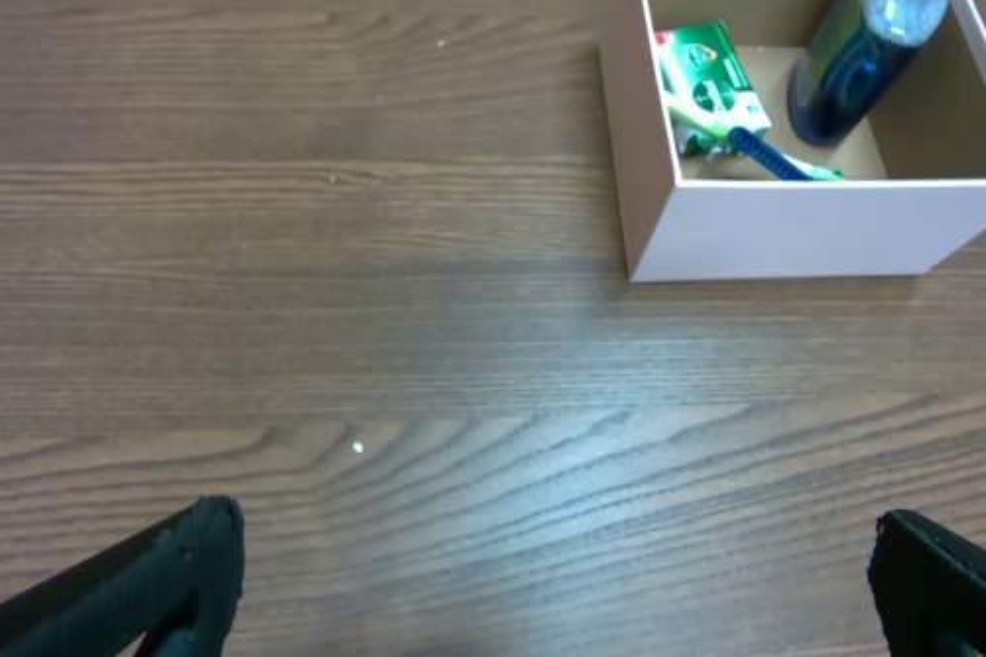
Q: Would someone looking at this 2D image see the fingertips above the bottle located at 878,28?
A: no
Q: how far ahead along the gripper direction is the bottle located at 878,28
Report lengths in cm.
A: 29.8
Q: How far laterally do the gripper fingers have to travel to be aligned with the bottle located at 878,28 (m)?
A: right 0.168
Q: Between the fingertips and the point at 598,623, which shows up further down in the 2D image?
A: the point at 598,623
